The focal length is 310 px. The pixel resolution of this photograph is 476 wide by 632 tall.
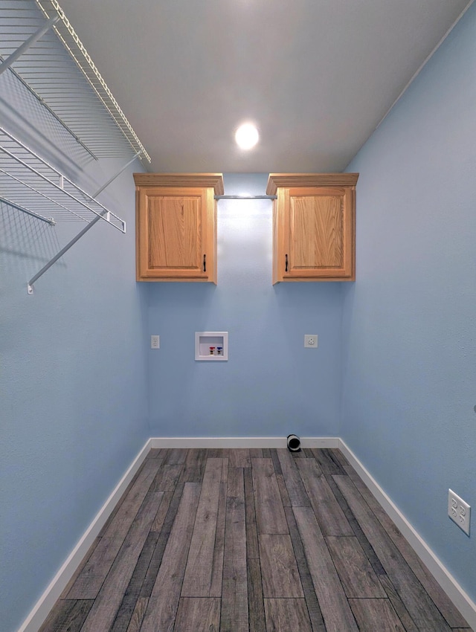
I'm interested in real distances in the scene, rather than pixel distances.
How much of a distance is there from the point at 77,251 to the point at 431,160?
1.74 meters

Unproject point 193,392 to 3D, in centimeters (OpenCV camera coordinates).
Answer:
(-39, 67, 273)

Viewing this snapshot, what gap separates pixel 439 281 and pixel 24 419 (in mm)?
1817

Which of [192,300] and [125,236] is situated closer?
[125,236]

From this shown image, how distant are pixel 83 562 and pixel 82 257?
4.92 feet

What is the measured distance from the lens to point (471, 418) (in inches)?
48.8

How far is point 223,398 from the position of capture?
273cm

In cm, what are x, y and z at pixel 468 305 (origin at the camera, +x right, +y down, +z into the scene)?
(93, -4, 126)

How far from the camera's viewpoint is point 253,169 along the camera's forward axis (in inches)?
101

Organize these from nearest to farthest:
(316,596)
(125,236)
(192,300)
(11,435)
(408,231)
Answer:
(11,435), (316,596), (408,231), (125,236), (192,300)

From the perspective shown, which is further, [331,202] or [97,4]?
[331,202]

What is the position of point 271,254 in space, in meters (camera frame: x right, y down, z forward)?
(0.28, -0.53, 2.68)

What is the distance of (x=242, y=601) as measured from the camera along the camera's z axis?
133 centimetres

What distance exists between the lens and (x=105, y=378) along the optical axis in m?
1.83

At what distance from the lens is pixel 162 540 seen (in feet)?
5.44

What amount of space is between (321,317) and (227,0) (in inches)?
83.0

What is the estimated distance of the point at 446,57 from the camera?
1352mm

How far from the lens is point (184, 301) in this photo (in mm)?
2703

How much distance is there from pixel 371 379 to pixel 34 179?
7.01 ft

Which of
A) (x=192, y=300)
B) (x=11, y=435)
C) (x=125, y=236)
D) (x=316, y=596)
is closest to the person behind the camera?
(x=11, y=435)

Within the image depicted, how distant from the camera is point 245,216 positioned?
2.67 m

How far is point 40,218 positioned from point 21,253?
0.16 metres

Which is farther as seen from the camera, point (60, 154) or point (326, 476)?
point (326, 476)
